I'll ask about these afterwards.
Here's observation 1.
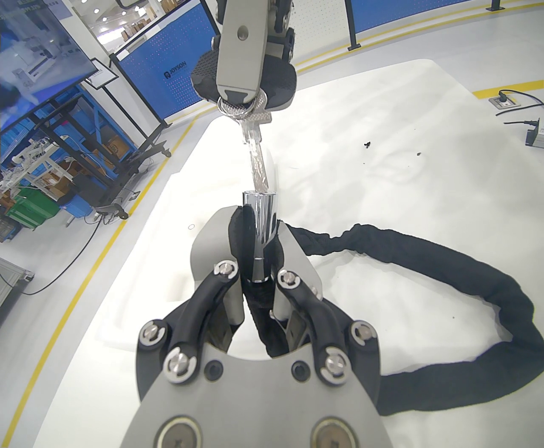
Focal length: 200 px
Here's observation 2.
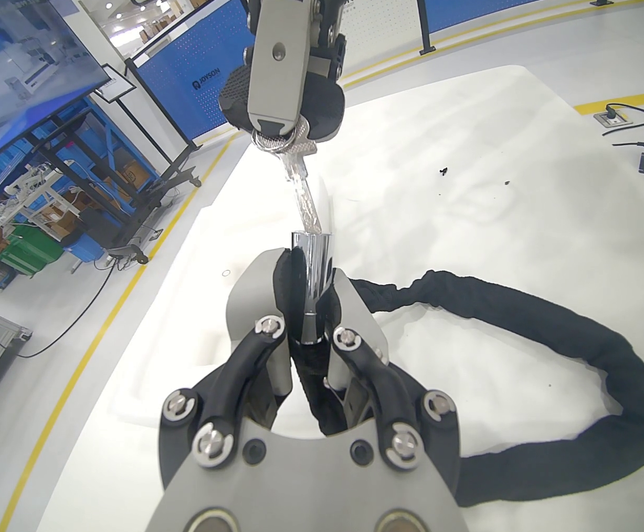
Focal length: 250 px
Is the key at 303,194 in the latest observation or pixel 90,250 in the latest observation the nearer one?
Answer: The key at 303,194 in the latest observation is nearer the lens.
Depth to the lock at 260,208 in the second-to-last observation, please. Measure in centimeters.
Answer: Around 11.6 cm.
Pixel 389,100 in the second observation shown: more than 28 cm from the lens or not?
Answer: yes
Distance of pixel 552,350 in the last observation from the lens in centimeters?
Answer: The camera is 17.1 cm from pixel 552,350 in the last observation.
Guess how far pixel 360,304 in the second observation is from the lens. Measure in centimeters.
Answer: I'd say 10.9 cm.
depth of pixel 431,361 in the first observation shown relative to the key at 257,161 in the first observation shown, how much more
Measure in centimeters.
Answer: It's 2.7 cm farther away.
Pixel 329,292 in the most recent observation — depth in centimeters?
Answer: The depth is 11.8 cm.
